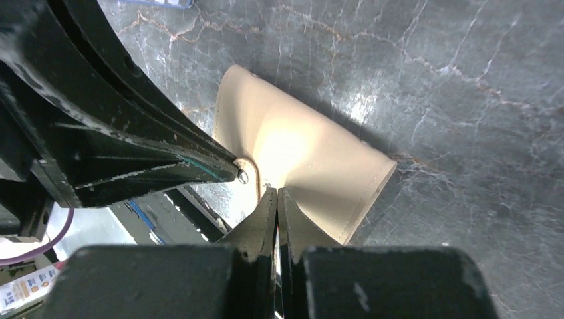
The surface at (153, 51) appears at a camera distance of 9.1 inches.
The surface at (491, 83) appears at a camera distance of 4.0 inches.
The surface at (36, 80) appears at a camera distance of 2.9 inches.
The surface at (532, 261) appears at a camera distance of 4.2 inches.
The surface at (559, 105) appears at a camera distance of 3.6 inches.
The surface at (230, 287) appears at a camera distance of 1.4 inches.
